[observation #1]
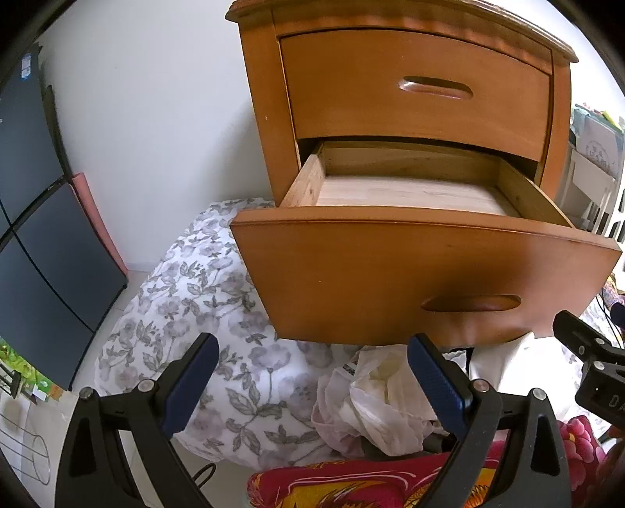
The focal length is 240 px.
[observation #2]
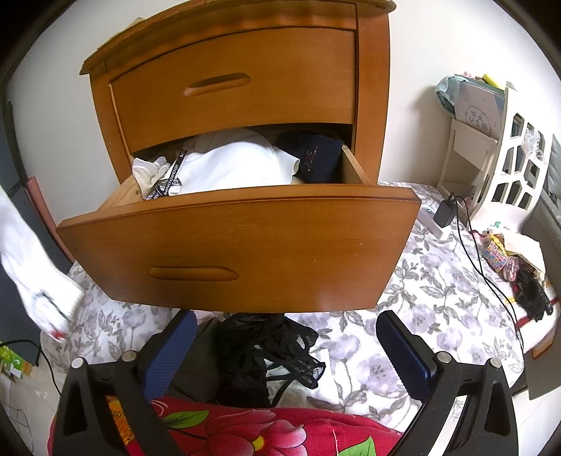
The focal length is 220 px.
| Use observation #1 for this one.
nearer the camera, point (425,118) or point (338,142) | point (425,118) |
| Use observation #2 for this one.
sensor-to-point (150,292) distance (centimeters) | 21.7 |
